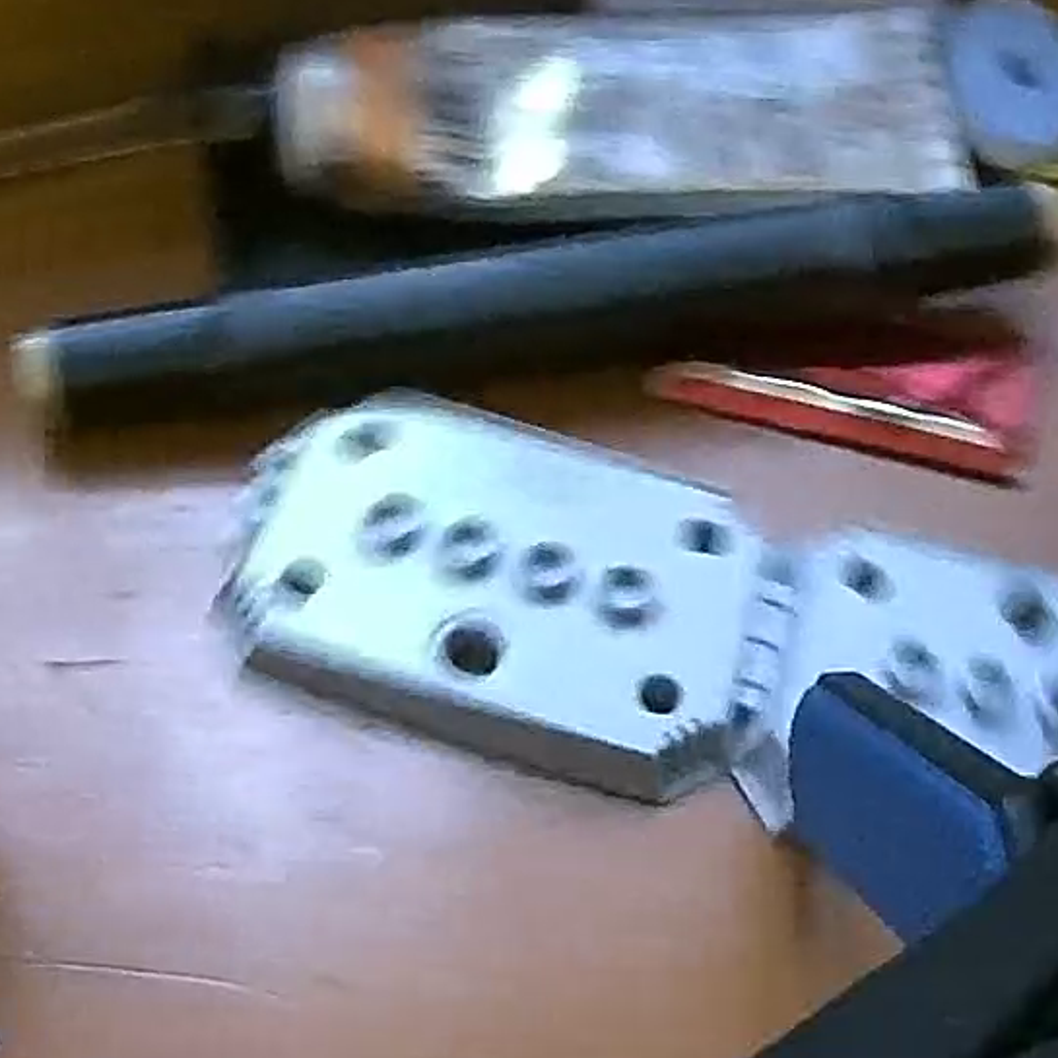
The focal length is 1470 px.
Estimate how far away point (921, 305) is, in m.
0.21
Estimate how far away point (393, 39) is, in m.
0.22
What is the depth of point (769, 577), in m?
0.18
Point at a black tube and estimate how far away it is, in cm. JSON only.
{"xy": [624, 294], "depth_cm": 19.4}
